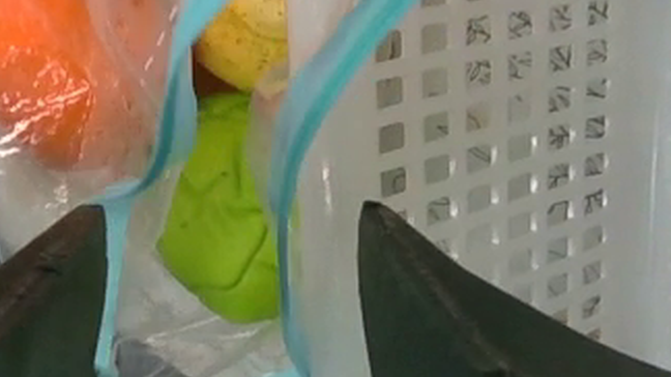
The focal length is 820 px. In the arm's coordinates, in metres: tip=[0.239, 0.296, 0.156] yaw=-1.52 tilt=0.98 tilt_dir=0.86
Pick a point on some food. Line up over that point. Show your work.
Food: at (218, 245)
Spot straight below the gripper: (412, 161)
Error right in the picture: about -0.054 m
Error up in the picture: about -0.034 m
Picture right, in the arm's axes = (cos(yaw), sin(yaw)) = (cos(-1.52), sin(-1.52)) = (0.051, -0.999)
Picture up, in the arm's axes = (-sin(yaw), cos(yaw)) = (0.999, 0.051)
Move = error right * picture right + error up * picture up = -0.054 * (0.051, -0.999) + (-0.034) * (0.999, 0.051) = (-0.037, 0.052) m
New position = tip + move = (0.239, 0.296) + (-0.037, 0.052) = (0.202, 0.348) m
Length of the move = sqrt((-0.037)^2 + 0.052^2) = 0.064 m
Lined up before moving (within 0.02 m)? 0.064 >= 0.02, so no
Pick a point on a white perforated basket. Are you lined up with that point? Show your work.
White perforated basket: at (636, 121)
Spot straight below the gripper: (412, 161)
Error right in the picture: about 0.019 m
Error up in the picture: about -0.001 m
Picture right, in the arm's axes = (cos(yaw), sin(yaw)) = (cos(-1.52), sin(-1.52)) = (0.051, -0.999)
Picture up, in the arm's axes = (-sin(yaw), cos(yaw)) = (0.999, 0.051)
Move = error right * picture right + error up * picture up = 0.019 * (0.051, -0.999) + (-0.001) * (0.999, 0.051) = (0.000, -0.019) m
New position = tip + move = (0.239, 0.296) + (0.000, -0.019) = (0.239, 0.277) m
Length of the move = sqrt(0.000^2 + (-0.019)^2) = 0.019 m
Lined up (within 0.02 m)? 0.019 < 0.02, so yes
